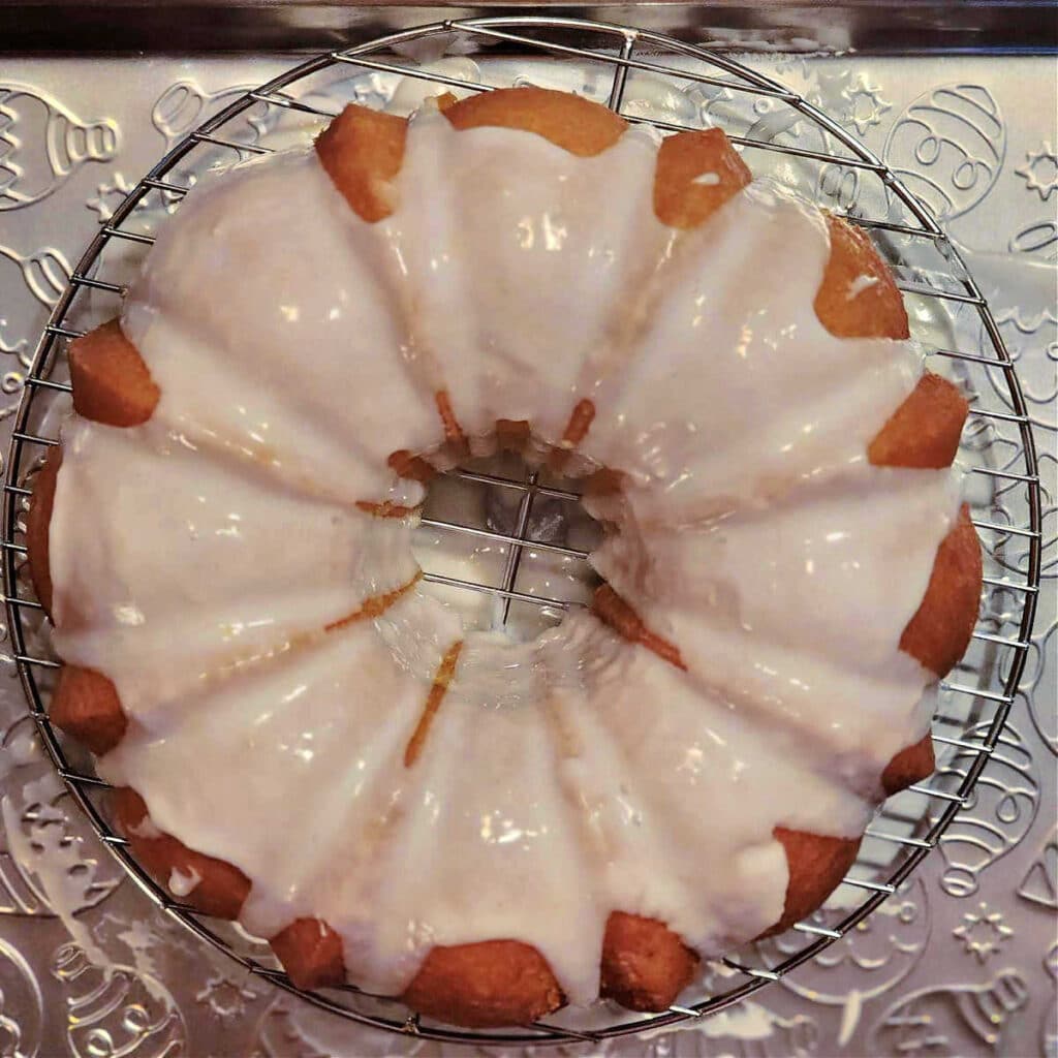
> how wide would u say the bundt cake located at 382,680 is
Around 24.5 centimetres
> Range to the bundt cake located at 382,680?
Around 41.7 centimetres
